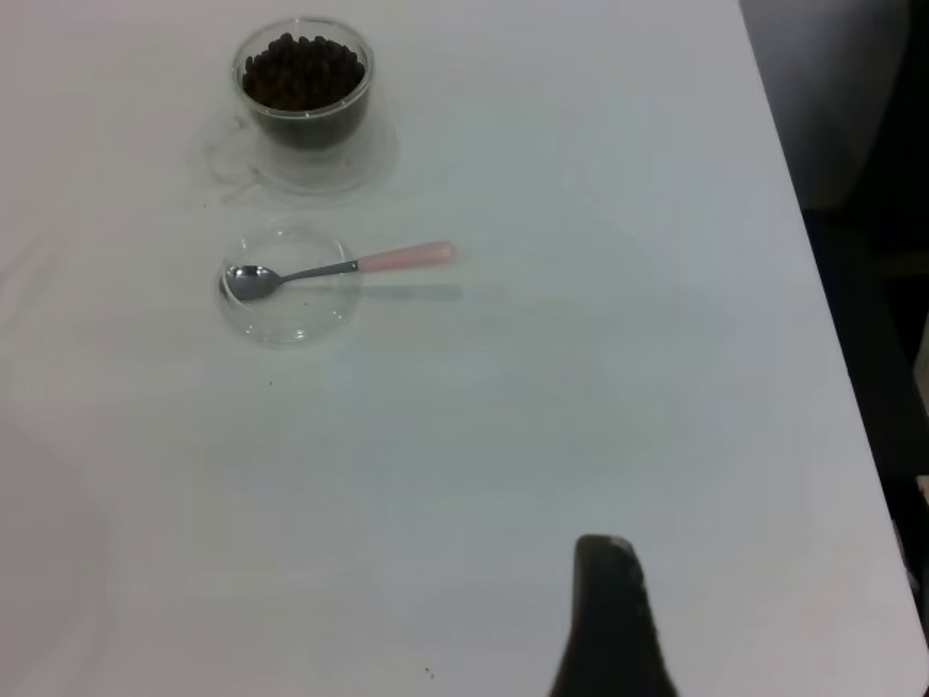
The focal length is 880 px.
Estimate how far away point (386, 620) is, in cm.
44.5
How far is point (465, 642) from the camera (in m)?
0.440
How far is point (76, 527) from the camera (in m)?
0.468
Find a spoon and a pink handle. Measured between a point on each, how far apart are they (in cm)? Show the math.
Spoon: at (250, 283), depth ≈ 54.0 cm
Pink handle: at (437, 253), depth ≈ 53.6 cm
Difference across the image ≈ 11.6 cm
Depth difference = 54.0 − 53.6 = 0.4 cm
Straight-line distance = √(difference across the image² + depth difference²) = √(11.6² + 0.4²) = 11.6 cm
